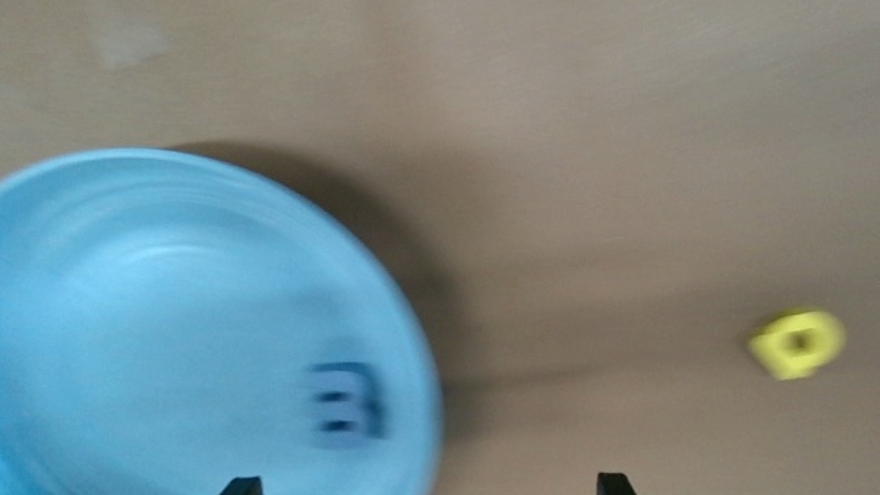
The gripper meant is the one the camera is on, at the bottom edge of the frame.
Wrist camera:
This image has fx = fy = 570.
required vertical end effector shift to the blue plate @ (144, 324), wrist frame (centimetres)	up by 4
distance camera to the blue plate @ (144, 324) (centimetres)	22
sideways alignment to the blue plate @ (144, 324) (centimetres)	left by 12
